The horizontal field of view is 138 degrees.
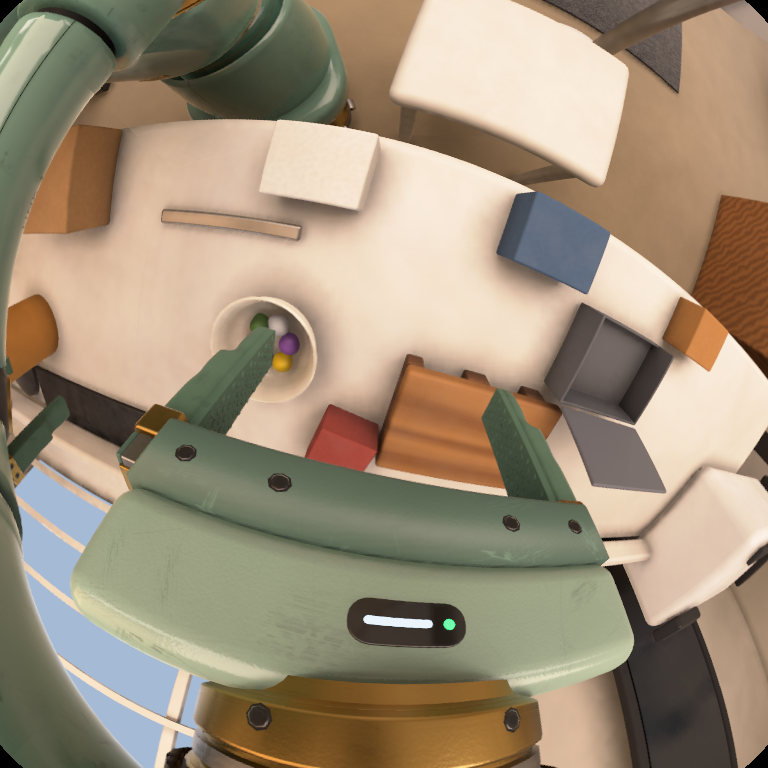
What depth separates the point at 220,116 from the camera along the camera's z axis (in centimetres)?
48.6

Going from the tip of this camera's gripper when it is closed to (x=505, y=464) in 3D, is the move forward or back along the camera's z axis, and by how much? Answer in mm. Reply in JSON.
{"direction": "back", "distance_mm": 27}

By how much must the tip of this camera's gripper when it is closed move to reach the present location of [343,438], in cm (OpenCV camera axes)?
(-4.6, 6.5, 19.8)

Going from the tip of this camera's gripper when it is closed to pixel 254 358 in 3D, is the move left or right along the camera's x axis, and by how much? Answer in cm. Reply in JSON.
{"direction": "left", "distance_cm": 5.2}

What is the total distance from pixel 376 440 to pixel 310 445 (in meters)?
0.088

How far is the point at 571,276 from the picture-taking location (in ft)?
0.822

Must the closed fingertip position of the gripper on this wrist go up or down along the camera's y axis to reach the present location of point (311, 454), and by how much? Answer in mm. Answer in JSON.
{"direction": "down", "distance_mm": 87}

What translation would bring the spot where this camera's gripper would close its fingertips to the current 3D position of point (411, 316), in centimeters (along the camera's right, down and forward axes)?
(2.9, -6.9, 18.2)

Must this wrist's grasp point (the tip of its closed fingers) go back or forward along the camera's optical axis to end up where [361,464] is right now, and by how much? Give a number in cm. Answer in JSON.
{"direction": "forward", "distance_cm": 21.6}

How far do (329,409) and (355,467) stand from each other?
77 mm

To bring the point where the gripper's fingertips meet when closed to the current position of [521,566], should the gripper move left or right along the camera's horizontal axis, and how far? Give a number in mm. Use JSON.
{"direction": "right", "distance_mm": 28}

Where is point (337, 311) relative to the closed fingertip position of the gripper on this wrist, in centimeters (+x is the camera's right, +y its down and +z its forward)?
(-5.1, -7.4, 18.1)

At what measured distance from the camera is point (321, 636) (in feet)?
0.112

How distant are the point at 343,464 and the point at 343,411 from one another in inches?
2.58

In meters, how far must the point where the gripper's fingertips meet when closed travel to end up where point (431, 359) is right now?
0.215

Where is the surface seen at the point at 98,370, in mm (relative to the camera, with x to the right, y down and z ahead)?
(-474, -22, 377)

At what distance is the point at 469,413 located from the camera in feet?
1.117

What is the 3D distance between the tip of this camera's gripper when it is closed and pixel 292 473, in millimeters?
97

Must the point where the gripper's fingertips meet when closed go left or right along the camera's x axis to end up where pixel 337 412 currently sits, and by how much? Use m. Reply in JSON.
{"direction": "left", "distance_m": 0.057}

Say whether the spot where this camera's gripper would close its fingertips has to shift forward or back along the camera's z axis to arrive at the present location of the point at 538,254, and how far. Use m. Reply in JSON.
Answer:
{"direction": "forward", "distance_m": 0.091}
